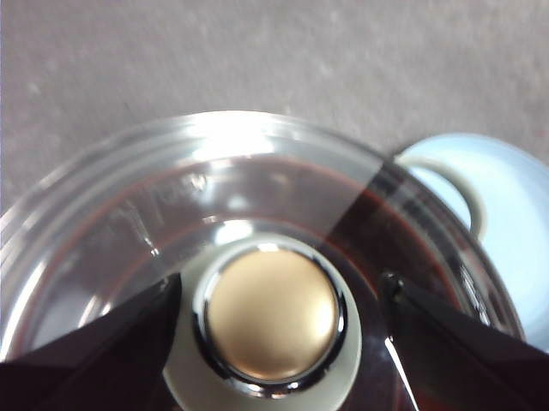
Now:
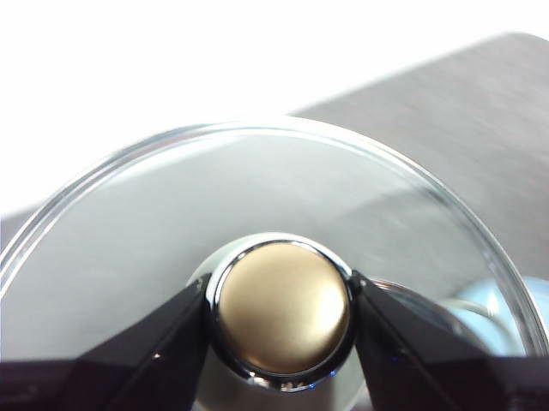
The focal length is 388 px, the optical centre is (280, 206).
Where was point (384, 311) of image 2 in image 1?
on the gripper
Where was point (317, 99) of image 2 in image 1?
out of view
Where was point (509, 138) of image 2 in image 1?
out of view
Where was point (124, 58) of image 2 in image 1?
out of view
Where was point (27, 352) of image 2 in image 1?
out of view
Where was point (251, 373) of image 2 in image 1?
moved
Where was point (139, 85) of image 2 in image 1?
out of view
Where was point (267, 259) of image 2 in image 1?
moved
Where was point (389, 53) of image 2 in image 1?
out of view
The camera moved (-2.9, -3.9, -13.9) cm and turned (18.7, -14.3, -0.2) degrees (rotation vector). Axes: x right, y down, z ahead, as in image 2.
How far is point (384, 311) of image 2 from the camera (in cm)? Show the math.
Match in image 1: it moves with the camera, so can't triangulate
Estimated depth ≈ 9.9 cm
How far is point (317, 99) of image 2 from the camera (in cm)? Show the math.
Match in image 1: out of view, so can't triangulate
Estimated depth ≈ 80.1 cm
